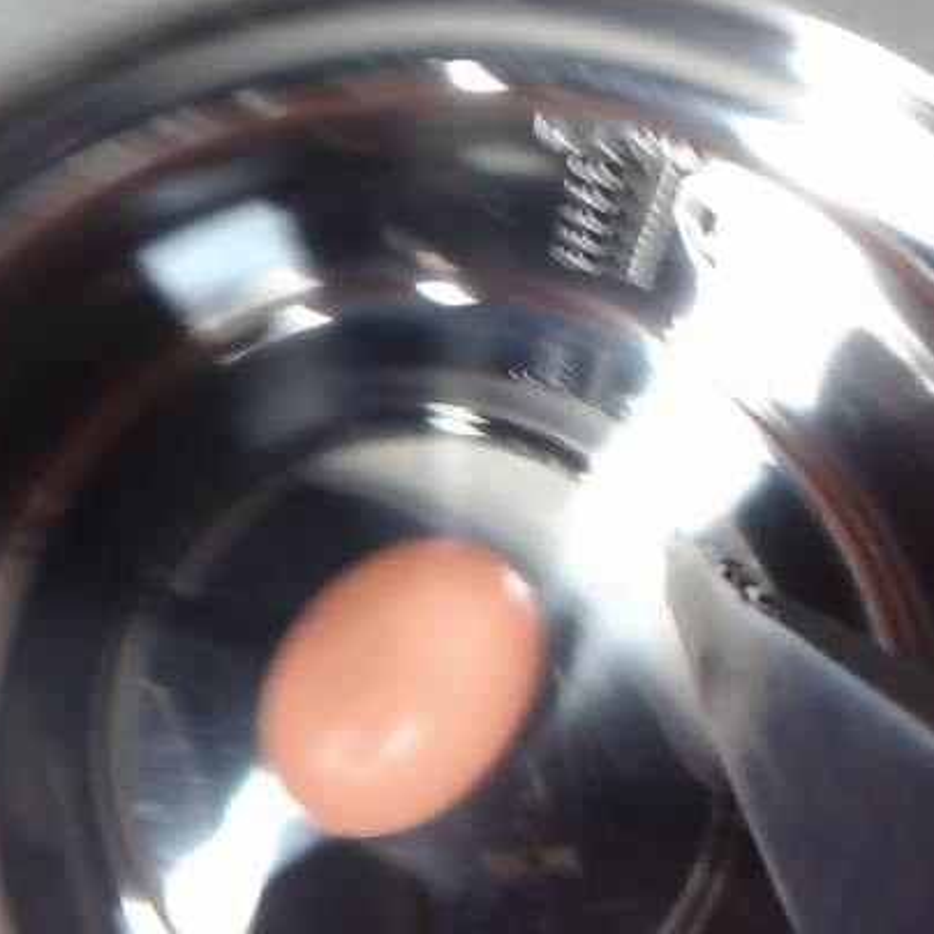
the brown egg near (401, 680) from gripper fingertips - 5.5 centimeters.
